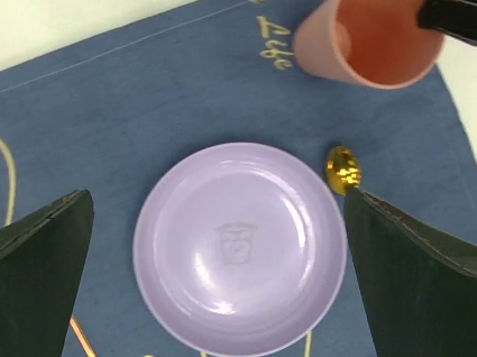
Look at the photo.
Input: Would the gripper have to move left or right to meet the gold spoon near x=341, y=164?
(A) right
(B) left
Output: (A) right
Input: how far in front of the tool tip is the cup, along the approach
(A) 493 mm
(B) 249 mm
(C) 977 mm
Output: (B) 249 mm
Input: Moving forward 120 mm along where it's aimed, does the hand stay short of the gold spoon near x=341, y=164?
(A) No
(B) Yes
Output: (B) Yes
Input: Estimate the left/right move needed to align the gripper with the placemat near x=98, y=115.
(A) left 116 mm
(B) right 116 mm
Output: (A) left 116 mm
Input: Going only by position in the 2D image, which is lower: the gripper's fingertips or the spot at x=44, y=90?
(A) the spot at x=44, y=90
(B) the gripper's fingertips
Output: (B) the gripper's fingertips
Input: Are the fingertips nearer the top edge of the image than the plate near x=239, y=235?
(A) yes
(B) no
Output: (A) yes
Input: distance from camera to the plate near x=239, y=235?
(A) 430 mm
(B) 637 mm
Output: (A) 430 mm
